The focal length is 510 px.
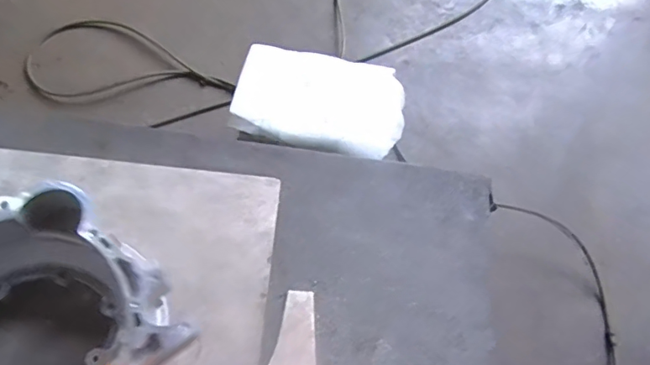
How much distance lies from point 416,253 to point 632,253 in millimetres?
746

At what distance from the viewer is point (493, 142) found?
1.45 metres

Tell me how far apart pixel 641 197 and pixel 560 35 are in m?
0.55

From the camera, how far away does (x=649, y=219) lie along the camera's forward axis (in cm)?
135.0

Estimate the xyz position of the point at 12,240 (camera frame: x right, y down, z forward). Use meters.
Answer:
(-0.395, 0.073, 0.631)

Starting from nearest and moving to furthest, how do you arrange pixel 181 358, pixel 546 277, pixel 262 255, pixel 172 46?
pixel 181 358
pixel 262 255
pixel 546 277
pixel 172 46

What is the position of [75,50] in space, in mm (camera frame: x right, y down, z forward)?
(-746, -394, 1496)

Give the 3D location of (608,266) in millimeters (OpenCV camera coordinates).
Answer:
(700, 208, 1267)

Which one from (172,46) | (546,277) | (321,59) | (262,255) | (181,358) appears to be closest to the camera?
(181,358)

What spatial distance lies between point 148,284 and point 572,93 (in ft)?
4.41

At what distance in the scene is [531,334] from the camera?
120.7cm

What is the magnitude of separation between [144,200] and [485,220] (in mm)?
608

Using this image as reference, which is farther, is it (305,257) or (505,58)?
(505,58)

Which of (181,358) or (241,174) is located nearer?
(181,358)

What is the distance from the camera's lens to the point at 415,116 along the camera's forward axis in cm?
146.1

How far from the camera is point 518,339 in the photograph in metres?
1.20

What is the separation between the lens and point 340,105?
1091 mm

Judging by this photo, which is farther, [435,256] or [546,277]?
[546,277]

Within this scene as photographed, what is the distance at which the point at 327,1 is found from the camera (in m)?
1.62

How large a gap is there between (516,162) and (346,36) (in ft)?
2.09

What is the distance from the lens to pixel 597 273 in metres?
1.26

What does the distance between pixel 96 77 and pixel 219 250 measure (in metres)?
0.89

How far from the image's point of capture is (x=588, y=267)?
1259mm
